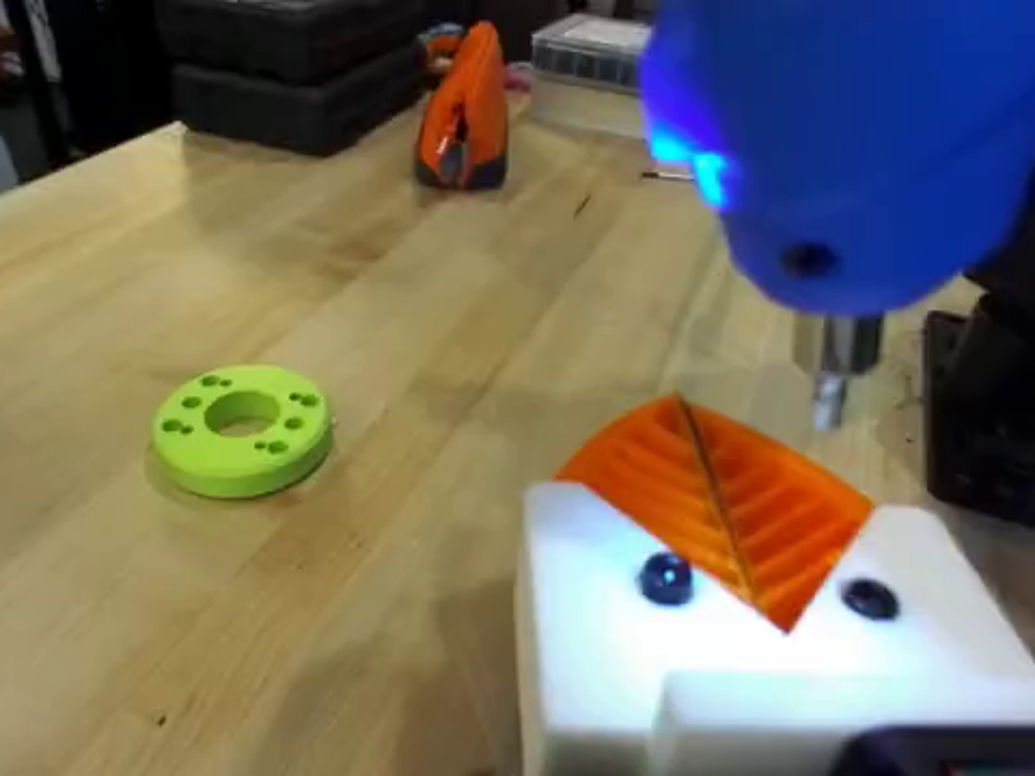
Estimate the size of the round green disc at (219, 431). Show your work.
True span: about 8.8 cm
Edges: (152, 431), (330, 431)
Span in pixels = 330 - 152 = 178 px
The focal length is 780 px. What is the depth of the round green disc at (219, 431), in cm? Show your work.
Distance from the camera = focal length * true span / span in pixels = 780 * 8.8 / 178 = 38.6 cm
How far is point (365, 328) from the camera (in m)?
0.512
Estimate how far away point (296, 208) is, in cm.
64.6
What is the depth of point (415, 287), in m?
0.556
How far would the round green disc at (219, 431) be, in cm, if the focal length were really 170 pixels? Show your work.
Distance from the camera = focal length * true span / span in pixels = 170 * 8.8 / 178 = 8.4 cm
